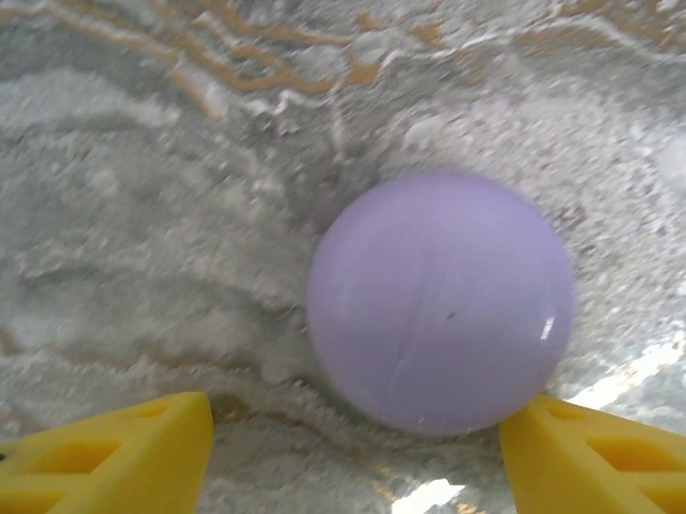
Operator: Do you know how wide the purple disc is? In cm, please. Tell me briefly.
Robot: Best guess: 4.9 cm.
